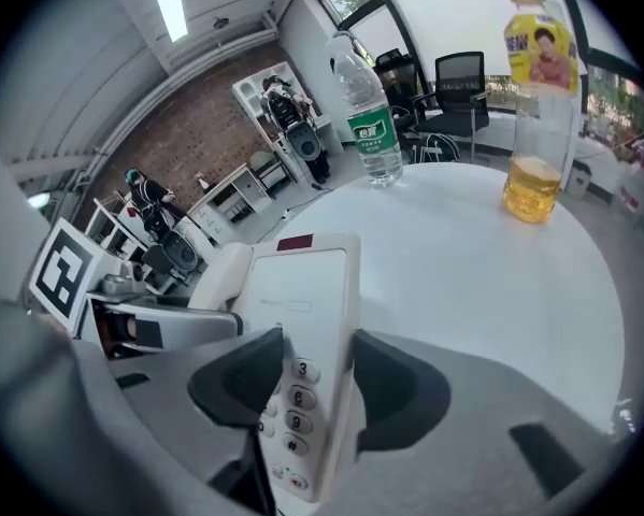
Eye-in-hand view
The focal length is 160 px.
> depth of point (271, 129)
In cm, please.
Approx. 223.8 centimeters.
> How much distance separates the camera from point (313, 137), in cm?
Approx. 151.9 centimeters.
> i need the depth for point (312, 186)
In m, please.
Approx. 2.104 meters.
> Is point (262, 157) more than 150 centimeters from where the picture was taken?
Yes.
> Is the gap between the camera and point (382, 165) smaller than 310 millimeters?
Yes.
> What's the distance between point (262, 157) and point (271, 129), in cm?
Approx. 51.2 centimeters.
